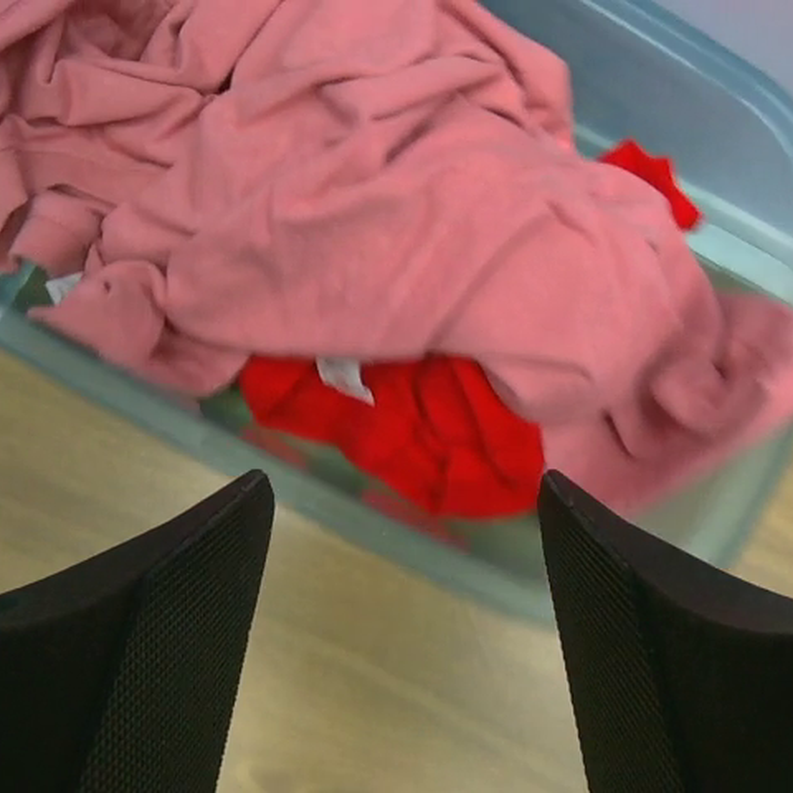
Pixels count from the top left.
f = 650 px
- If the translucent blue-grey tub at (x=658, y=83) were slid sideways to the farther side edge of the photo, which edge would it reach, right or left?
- left
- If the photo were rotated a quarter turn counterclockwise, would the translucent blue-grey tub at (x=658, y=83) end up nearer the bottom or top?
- top
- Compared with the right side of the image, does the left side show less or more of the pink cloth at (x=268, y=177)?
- more
